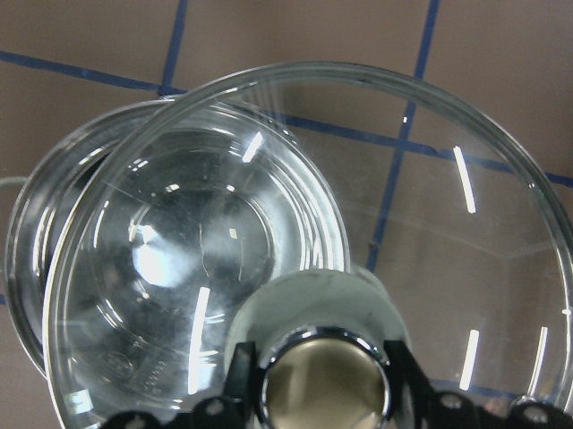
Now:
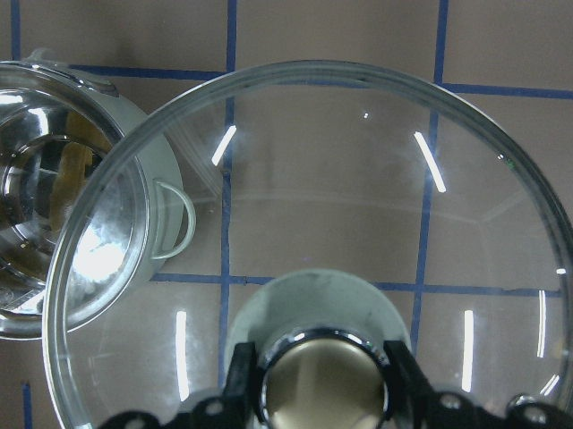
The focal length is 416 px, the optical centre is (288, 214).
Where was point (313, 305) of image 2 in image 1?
moved
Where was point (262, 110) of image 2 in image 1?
[432, 187]
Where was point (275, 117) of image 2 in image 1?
[444, 197]
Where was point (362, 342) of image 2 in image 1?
moved
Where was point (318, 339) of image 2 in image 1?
moved
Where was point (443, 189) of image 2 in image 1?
out of view
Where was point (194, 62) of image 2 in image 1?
[365, 121]
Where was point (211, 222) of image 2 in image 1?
hidden
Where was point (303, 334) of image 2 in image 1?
moved
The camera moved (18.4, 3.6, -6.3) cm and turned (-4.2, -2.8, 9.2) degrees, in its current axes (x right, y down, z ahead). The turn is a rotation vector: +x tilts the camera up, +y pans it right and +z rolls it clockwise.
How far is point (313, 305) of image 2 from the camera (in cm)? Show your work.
Match in image 1: it moved, so can't triangulate
Depth by eye ~ 15.3 cm
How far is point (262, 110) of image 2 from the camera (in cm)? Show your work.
Match in image 1: (432, 187)
Lens distortion: small
With the camera's turn undone = (432, 187) rotated by (4.2, 2.8, -9.2) degrees = (448, 130)
Shift in x = 448 - 262 = 186 px
Pixels from centre = 448 - 288 = 160 px
Depth = (focal length * move right - pixels from centre * move ahead) / shift = (416 * 18.4 - 160 * (-6.3)) / 186 = (7654.4 - (-1008)) / 186 = 8662.4 / 186 = 46.6 cm
